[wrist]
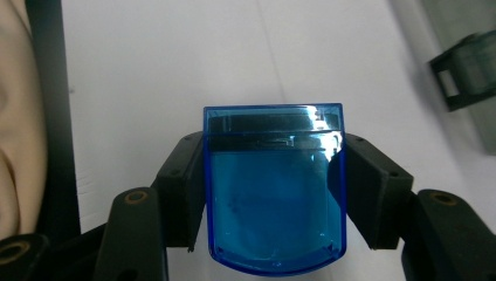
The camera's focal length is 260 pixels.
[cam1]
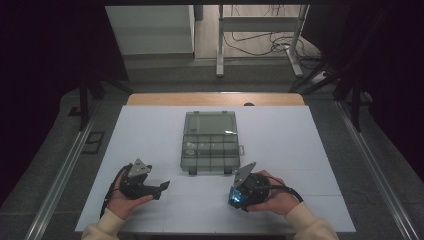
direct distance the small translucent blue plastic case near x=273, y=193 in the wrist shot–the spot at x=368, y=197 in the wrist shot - 3.0 cm
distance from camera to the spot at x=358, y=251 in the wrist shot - 13.4 cm
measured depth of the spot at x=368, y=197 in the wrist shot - 7.7 cm
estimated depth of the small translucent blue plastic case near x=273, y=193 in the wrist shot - 8.7 cm
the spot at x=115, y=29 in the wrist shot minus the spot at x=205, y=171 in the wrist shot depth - 7.0 cm
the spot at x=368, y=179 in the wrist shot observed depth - 7.8 cm
